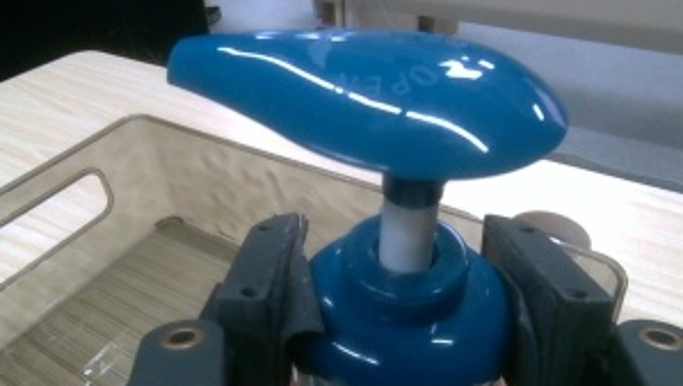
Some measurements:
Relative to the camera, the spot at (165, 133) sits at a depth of 11.1 inches.
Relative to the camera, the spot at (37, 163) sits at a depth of 15.5 inches.
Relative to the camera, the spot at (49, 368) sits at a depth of 9.5 inches.
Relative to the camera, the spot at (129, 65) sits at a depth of 21.5 inches.
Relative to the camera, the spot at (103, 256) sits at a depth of 11.5 inches.
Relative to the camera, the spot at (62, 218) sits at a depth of 13.1 inches.
